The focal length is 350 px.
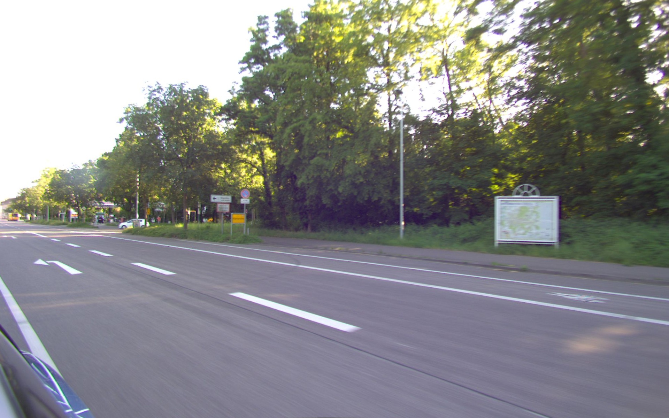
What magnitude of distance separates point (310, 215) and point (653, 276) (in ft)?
69.2

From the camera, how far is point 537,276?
10454 millimetres

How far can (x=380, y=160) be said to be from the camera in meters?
22.5

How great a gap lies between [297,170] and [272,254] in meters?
8.26

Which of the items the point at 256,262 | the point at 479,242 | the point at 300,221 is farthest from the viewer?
the point at 300,221

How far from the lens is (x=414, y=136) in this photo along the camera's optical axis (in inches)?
862

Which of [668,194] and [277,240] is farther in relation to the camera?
[277,240]

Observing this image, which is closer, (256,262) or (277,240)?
(256,262)

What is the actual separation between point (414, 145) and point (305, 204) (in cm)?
828

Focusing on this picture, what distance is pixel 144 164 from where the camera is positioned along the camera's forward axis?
83.1ft

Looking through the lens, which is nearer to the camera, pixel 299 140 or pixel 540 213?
pixel 540 213

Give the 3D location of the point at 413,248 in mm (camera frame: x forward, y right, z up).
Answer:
(18183, 4425, -2070)

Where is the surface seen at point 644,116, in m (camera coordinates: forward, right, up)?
(15.59, 14.15, 3.99)

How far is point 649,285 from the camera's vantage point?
29.5 ft

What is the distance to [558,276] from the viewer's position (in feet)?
34.5

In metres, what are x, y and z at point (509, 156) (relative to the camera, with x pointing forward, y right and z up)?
(19.57, 10.15, 2.80)

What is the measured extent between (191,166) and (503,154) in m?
21.1

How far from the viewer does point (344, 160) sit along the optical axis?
2229cm

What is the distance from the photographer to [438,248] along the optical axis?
58.0ft

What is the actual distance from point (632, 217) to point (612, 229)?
6.16m

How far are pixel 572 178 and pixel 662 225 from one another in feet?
15.8

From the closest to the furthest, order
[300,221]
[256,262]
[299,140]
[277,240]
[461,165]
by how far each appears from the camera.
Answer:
[256,262] → [461,165] → [299,140] → [277,240] → [300,221]

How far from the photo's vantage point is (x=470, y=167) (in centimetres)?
2073
